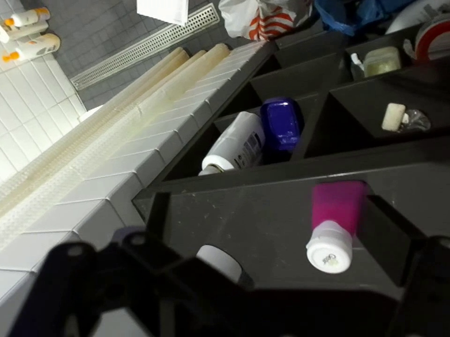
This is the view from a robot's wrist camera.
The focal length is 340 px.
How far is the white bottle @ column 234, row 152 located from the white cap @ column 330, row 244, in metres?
Somewhere around 0.321 m.
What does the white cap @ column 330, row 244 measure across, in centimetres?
Best guess: 3.9 cm.
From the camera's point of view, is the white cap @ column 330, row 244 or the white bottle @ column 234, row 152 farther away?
That's the white bottle.
